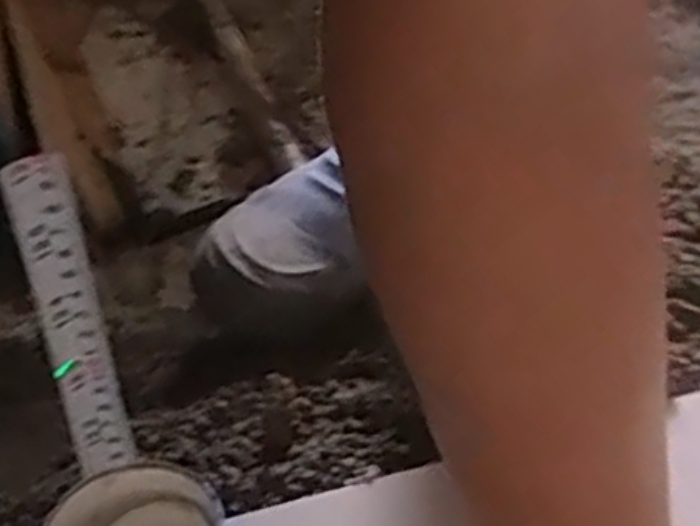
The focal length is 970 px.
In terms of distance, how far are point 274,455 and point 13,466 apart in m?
0.16

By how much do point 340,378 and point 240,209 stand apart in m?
0.15

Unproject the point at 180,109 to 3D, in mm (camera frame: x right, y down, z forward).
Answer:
(-164, -148, 934)

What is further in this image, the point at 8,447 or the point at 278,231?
the point at 278,231

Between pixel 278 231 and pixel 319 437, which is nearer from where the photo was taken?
pixel 319 437

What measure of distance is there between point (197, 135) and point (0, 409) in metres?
0.39

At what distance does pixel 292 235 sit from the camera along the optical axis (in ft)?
1.99

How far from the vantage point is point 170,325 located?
672 mm

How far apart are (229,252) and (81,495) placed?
210 mm

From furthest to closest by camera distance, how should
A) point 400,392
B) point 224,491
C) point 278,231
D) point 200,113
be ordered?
point 200,113, point 278,231, point 400,392, point 224,491

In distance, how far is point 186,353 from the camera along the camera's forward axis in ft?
2.10

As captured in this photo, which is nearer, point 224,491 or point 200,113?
point 224,491

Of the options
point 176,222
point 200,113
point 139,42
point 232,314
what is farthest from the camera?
point 139,42

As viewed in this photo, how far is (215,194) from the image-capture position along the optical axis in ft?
2.65

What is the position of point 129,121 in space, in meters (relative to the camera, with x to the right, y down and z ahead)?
(-0.210, -0.134, 0.921)

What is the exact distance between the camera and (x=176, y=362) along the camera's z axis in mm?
628

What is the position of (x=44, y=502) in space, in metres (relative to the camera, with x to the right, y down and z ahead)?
(-0.151, 0.118, 0.477)

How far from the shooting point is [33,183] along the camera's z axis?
1.131ft

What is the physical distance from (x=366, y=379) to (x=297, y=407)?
0.144ft

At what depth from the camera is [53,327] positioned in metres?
0.38

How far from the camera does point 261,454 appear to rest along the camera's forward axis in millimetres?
502

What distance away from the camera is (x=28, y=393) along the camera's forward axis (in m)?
0.58

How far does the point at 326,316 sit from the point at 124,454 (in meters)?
0.26
